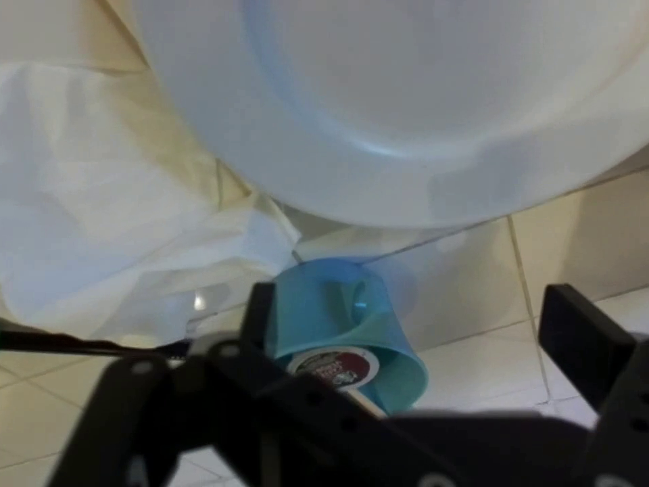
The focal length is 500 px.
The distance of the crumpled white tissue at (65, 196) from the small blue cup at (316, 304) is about 12 cm.
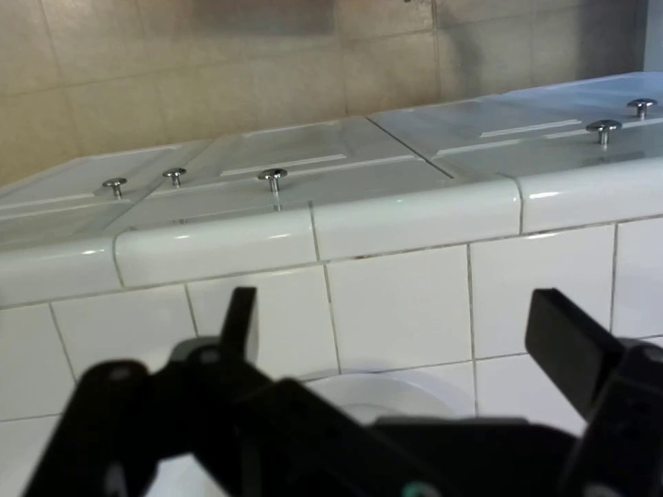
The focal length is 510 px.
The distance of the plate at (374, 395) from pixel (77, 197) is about 44 cm.
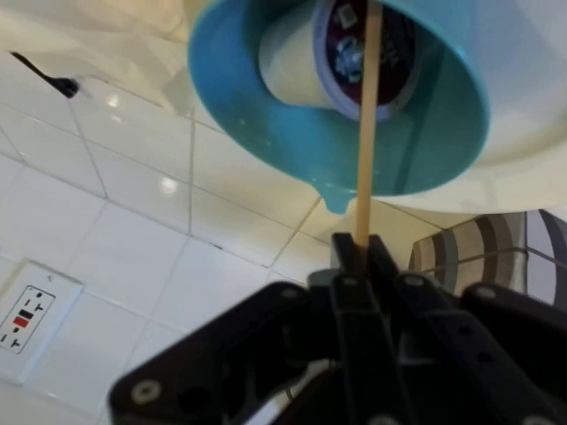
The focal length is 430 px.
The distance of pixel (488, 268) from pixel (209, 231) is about 33 cm.
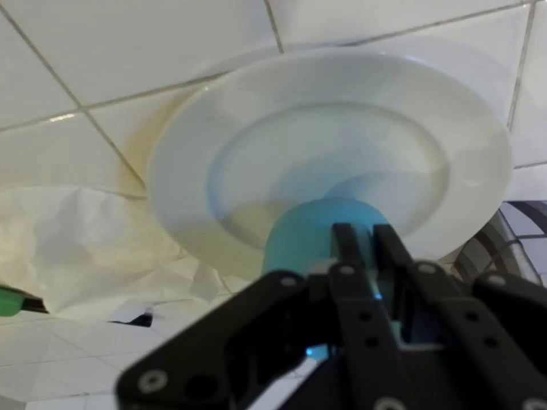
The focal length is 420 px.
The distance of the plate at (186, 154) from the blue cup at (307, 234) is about 8 cm.
